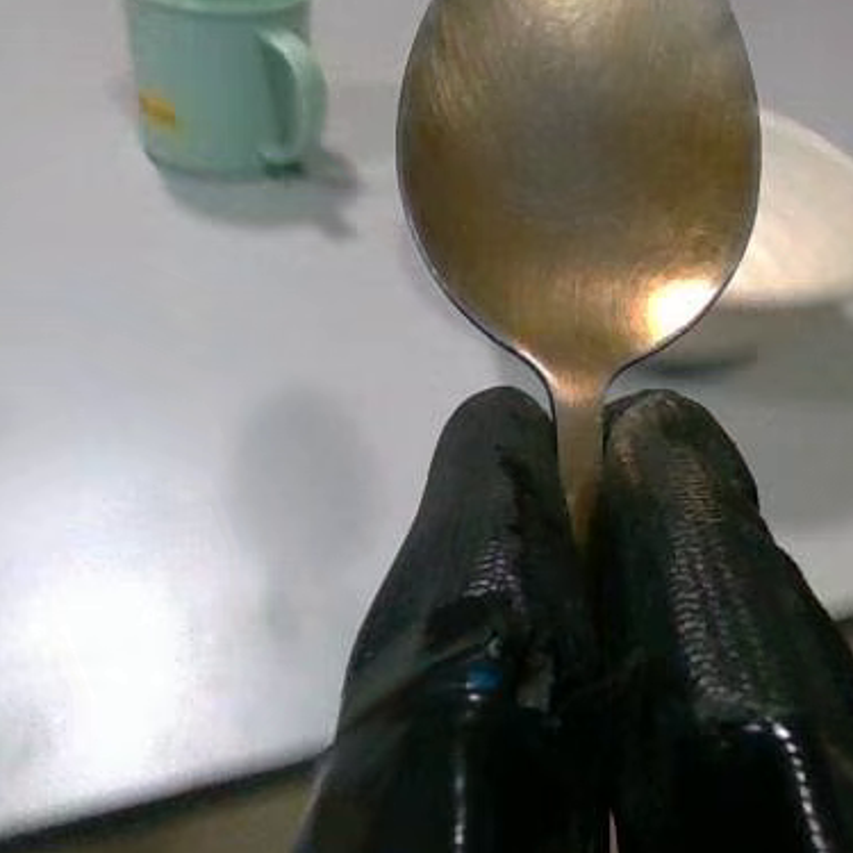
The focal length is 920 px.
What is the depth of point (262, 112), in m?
0.40
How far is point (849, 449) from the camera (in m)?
0.33
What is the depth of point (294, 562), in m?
0.26
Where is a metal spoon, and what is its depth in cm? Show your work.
Location: (578, 98)
Edge pixels: (430, 265), (746, 59)
Apparent span = sqrt((746 - 430)^2 + (265 - 59)^2) = 377 px
True span: about 4.8 cm
Distance = focal length * true span / apparent span = 920 * 4.8 / 377 = 11.7 cm
